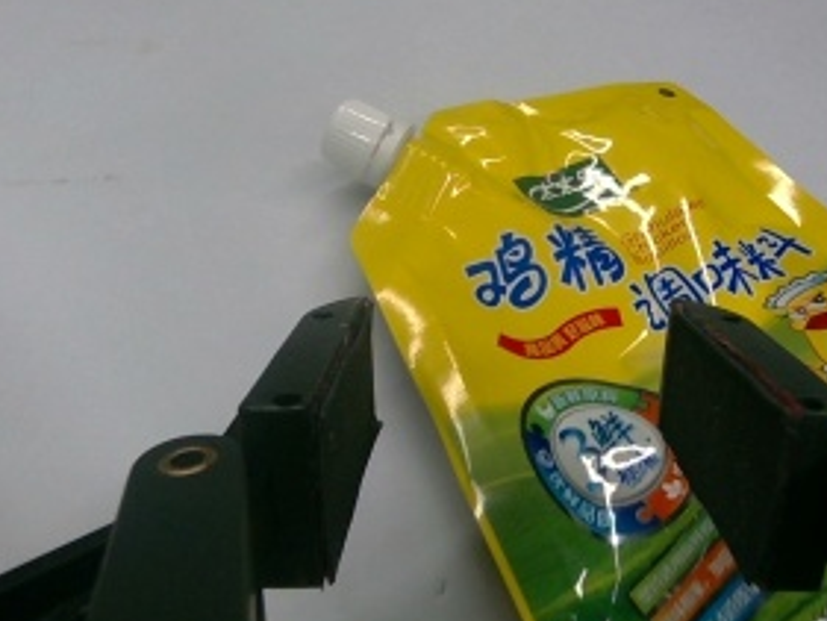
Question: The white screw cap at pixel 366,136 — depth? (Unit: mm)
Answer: About 178 mm

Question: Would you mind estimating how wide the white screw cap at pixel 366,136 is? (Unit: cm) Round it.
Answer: About 2 cm

